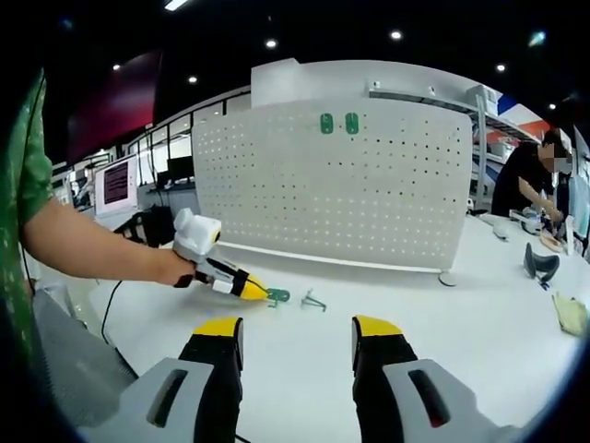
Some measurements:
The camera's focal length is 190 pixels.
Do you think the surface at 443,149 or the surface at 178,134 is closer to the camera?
The surface at 443,149 is nearer the lens.
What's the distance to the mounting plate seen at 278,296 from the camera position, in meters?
Roughly 0.33 m.
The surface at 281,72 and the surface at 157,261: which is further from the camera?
Looks like the surface at 281,72.
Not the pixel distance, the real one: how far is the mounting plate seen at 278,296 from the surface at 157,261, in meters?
The distance is about 0.22 m.
